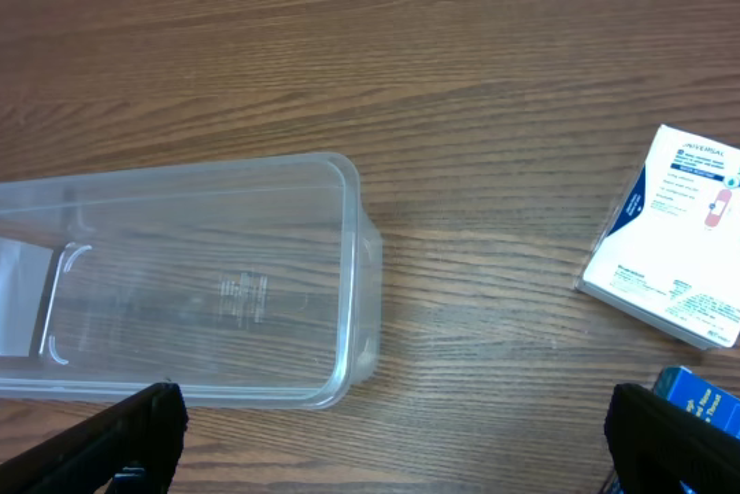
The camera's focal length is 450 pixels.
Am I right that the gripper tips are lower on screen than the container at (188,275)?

Yes.

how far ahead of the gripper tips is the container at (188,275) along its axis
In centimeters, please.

Still 24 cm.

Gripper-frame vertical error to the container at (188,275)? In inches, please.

It's 4 in down in the gripper's frame.

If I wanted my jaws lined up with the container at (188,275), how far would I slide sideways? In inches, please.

Approximately 6 in to the left.

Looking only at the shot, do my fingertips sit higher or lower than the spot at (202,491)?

In the shot, the fingertips appear higher than the spot at (202,491).

